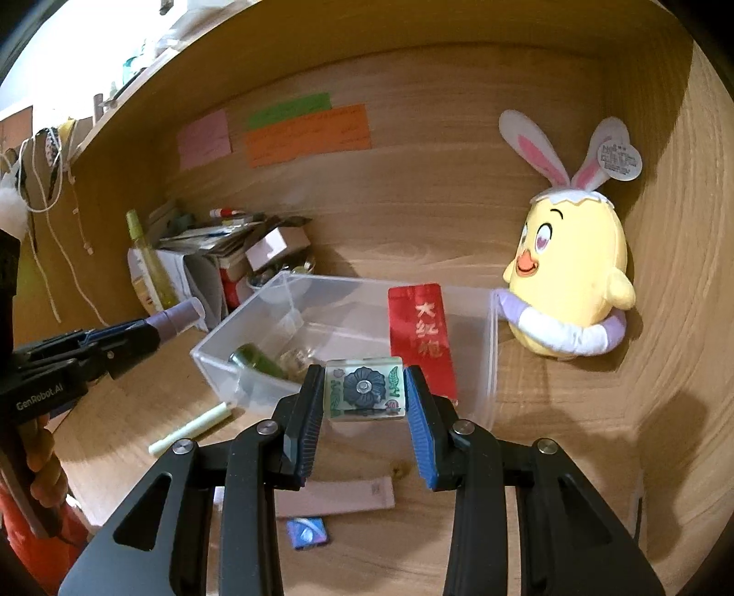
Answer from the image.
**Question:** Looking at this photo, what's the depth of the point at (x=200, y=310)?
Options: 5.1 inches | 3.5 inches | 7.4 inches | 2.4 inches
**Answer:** 7.4 inches

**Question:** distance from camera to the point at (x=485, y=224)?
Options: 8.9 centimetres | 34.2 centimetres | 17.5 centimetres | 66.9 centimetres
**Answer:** 34.2 centimetres

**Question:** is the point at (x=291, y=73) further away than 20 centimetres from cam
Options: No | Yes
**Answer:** Yes

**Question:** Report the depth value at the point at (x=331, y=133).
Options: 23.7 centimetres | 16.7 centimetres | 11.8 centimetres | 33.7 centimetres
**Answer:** 33.7 centimetres

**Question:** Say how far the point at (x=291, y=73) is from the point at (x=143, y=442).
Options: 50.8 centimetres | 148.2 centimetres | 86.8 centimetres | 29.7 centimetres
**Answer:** 50.8 centimetres

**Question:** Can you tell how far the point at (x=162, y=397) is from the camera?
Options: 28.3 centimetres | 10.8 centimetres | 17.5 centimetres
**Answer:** 28.3 centimetres

